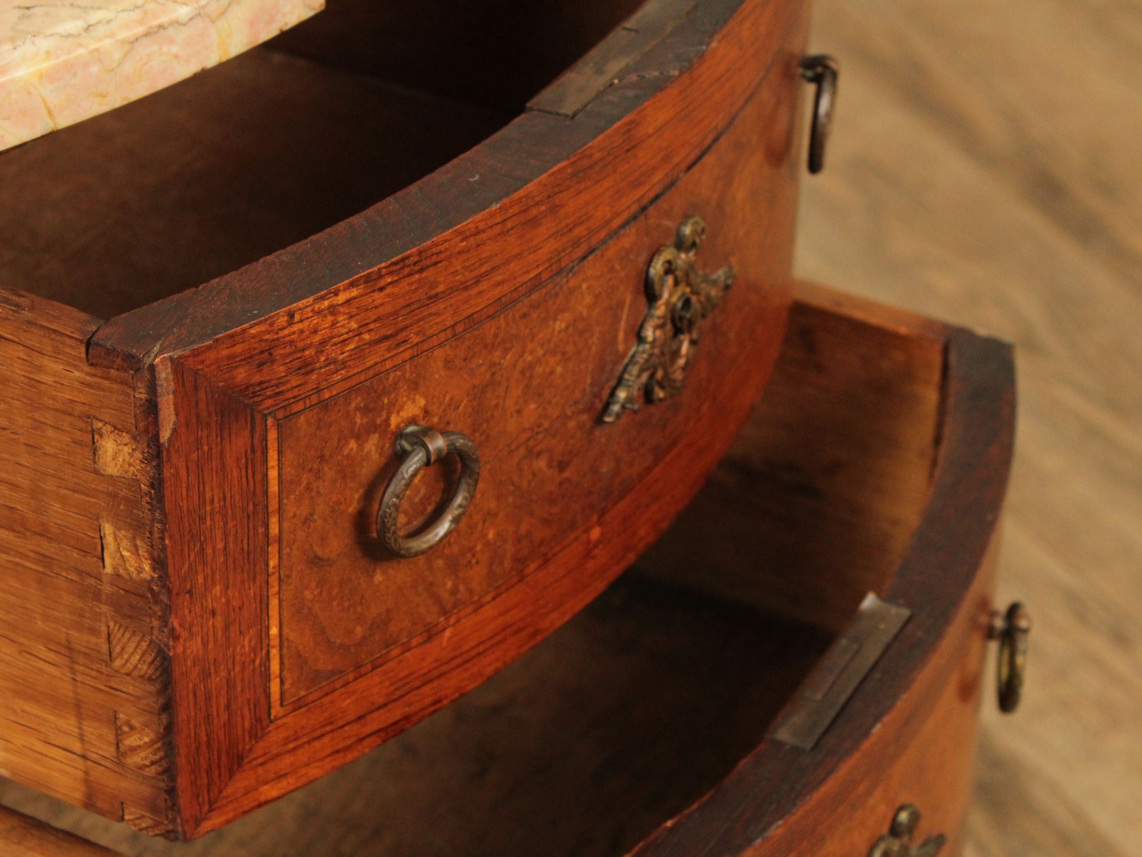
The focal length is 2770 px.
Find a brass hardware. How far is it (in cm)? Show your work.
Pixel: (669, 322)
Opposite edges: (609, 423), (704, 223)
Span in pixels = sqrt((704 - 609)^2 + (423 - 223)^2) = 221 px
Actual span: about 7.2 cm
Depth = focal length * actual span / span in pixels = 2770 * 7.2 / 221 = 90.2 cm
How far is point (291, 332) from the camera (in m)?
0.77
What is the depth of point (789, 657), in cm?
119.7
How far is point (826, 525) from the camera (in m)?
1.19
